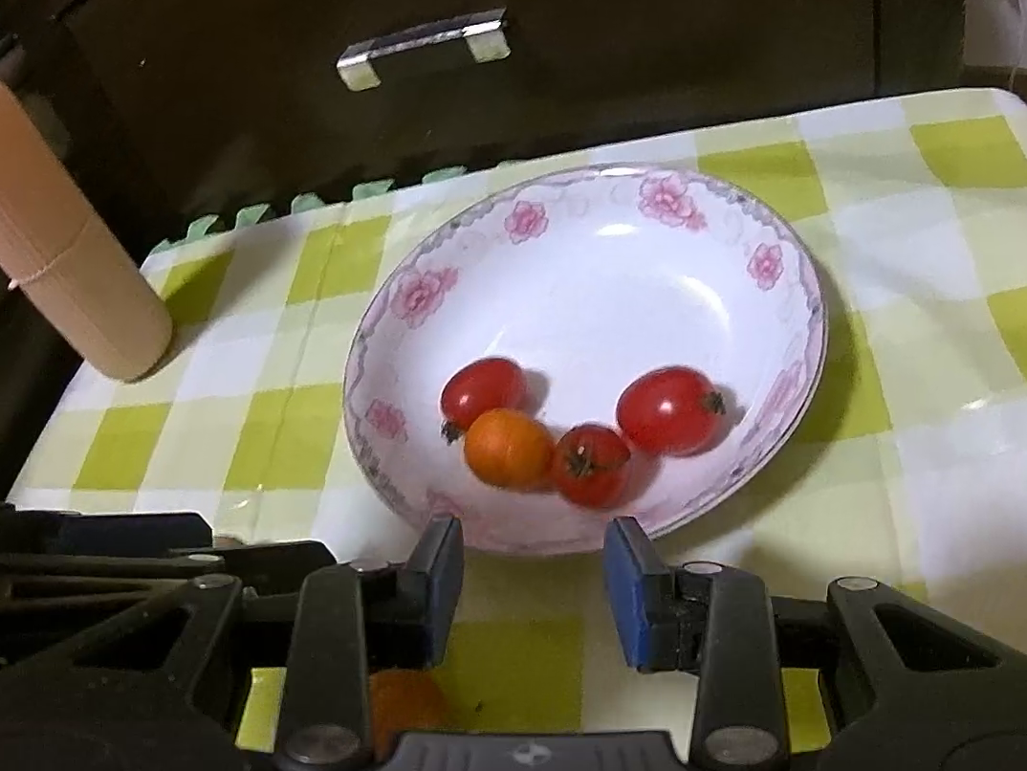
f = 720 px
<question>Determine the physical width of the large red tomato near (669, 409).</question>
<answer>approximately 3.2 cm</answer>
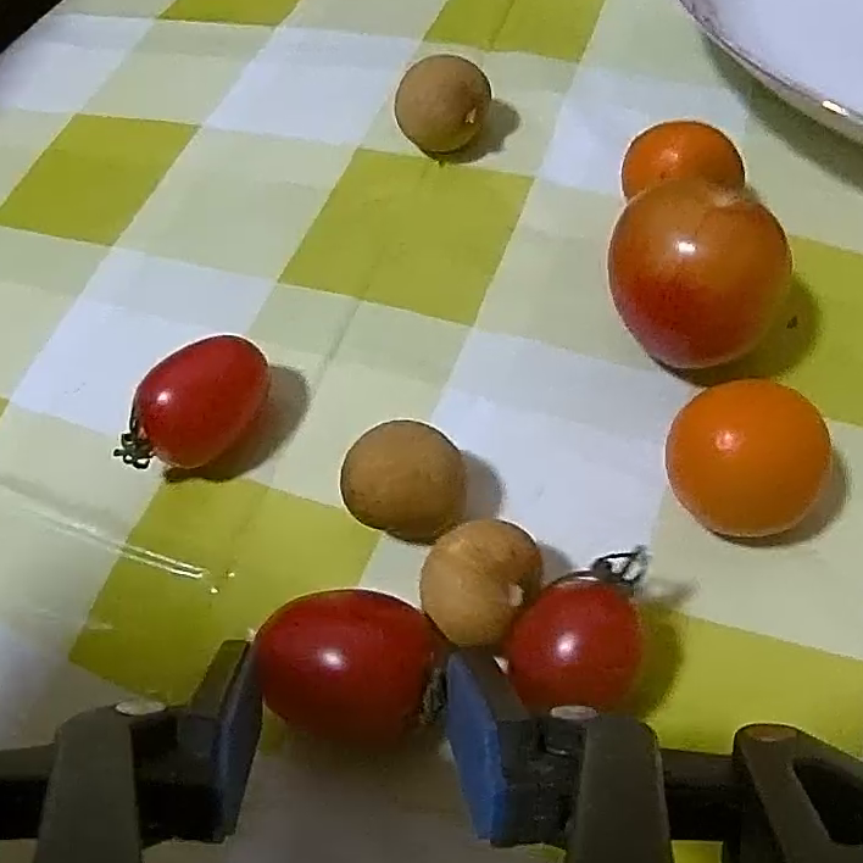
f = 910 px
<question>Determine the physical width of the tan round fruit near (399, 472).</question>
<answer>approximately 2.6 cm</answer>
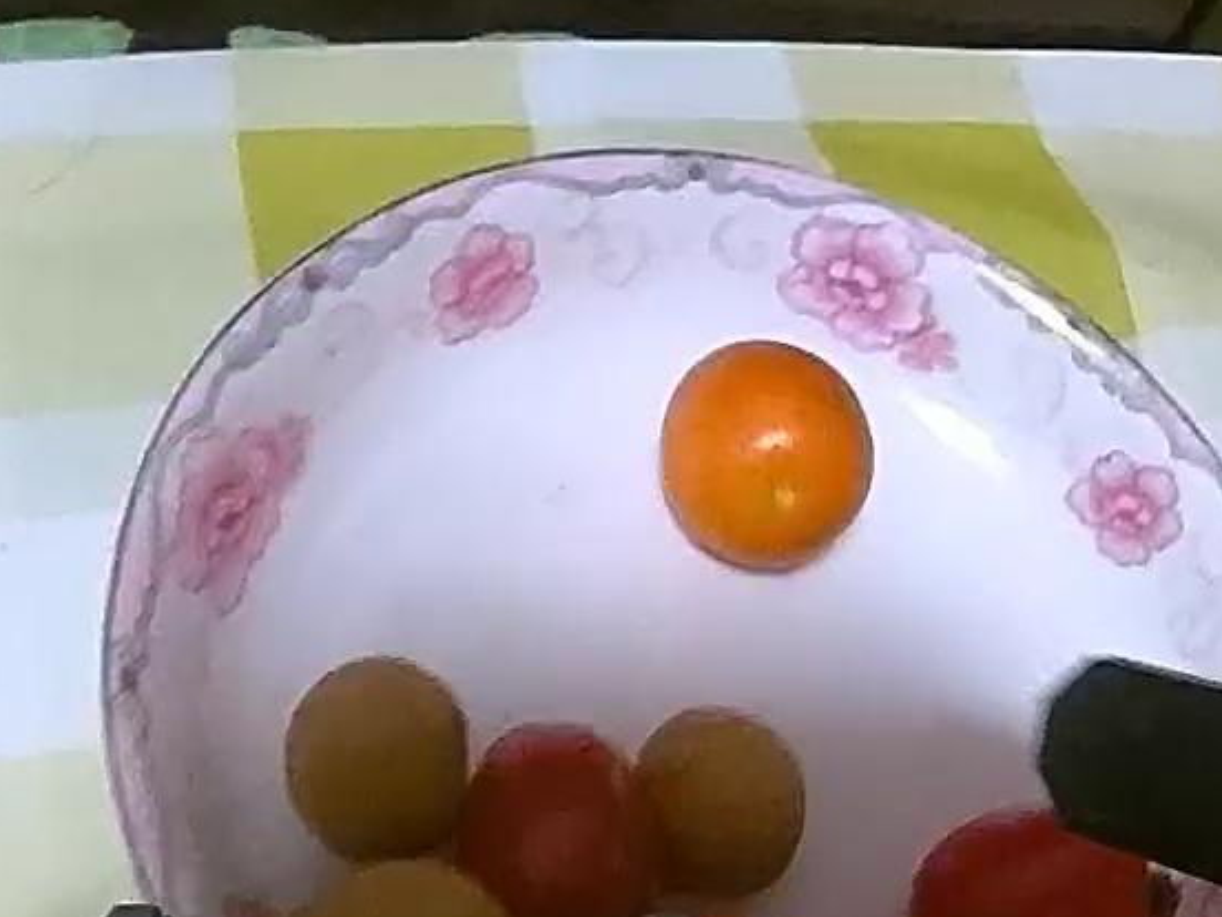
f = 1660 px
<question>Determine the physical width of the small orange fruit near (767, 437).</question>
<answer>approximately 3.2 cm</answer>
